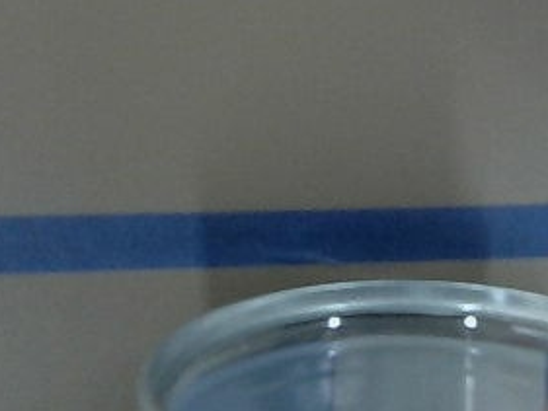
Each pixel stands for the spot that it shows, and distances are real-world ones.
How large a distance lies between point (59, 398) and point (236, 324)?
34 mm

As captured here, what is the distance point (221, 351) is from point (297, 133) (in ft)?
0.13

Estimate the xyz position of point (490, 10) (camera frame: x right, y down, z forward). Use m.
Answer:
(0.038, -0.034, 0.154)

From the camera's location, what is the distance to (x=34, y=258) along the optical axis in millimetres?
161

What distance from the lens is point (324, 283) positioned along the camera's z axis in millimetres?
163

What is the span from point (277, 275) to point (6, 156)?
0.05m

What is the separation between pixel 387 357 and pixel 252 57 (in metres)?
0.06

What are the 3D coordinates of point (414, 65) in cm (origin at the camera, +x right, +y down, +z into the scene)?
(2.5, -2.5, 15.6)

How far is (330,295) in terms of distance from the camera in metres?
0.16

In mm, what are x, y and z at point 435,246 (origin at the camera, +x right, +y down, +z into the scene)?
(29, 7, 163)

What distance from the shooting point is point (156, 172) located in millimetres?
159

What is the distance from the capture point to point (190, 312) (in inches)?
6.45

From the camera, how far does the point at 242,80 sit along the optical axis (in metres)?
0.16

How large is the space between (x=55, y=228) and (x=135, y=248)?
1.4 cm

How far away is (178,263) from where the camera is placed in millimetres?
162

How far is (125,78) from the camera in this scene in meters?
0.15

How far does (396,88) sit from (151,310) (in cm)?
5.8

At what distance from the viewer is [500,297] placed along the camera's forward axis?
16.1 centimetres
